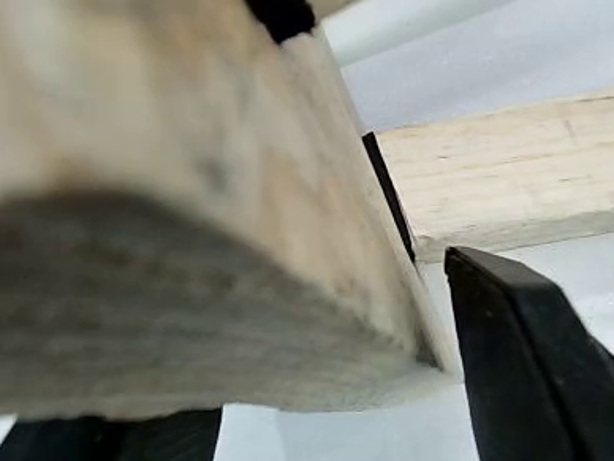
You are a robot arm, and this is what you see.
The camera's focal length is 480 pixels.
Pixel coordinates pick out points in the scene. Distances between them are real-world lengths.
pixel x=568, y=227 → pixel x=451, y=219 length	1.3 inches
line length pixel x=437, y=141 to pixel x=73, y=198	4.5 inches
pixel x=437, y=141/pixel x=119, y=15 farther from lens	Pixel x=437, y=141
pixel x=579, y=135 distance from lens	4.9 inches
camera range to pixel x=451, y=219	4.9 inches
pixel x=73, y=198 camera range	1.3 inches
